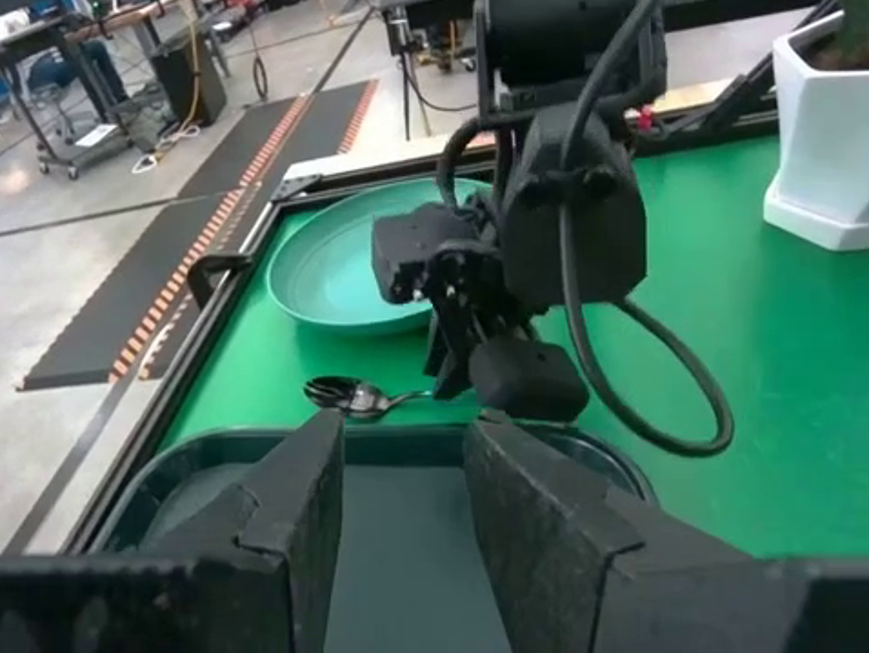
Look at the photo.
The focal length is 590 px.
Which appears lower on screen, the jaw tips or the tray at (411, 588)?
In the image, the tray at (411, 588) appears lower than the jaw tips.

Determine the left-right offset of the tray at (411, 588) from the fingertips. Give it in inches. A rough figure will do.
Right: 1 inch.

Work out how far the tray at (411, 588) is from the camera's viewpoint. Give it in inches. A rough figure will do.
13 inches.

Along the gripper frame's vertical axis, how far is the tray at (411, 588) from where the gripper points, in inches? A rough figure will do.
Down: 8 inches.

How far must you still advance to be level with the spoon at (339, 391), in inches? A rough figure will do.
12 inches.

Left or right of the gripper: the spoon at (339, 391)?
Left.

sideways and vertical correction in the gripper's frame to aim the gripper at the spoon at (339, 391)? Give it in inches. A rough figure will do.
You'd move 1 inch left and 6 inches down.

